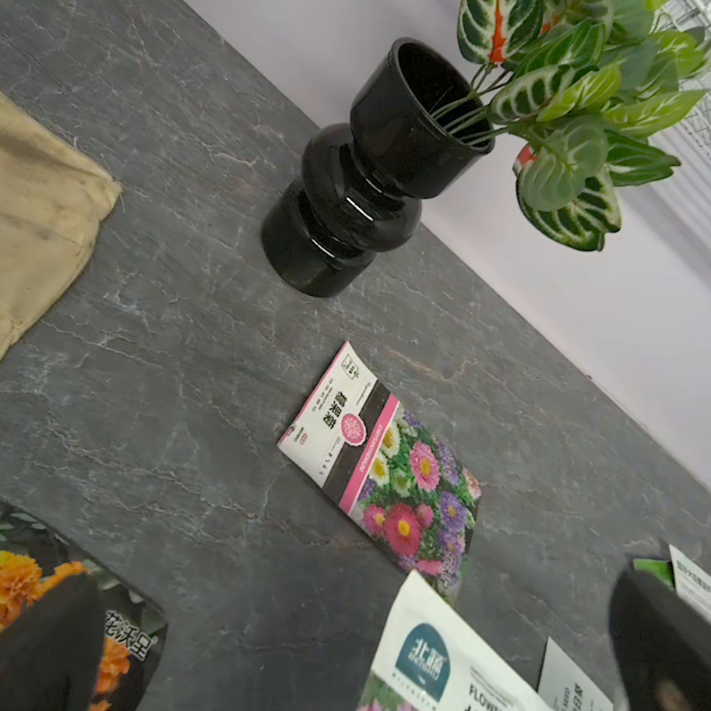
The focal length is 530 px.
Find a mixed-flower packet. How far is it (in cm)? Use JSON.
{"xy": [398, 480], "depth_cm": 40.7}
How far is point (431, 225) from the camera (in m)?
0.636
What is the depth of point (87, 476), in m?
0.283
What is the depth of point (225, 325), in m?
0.381
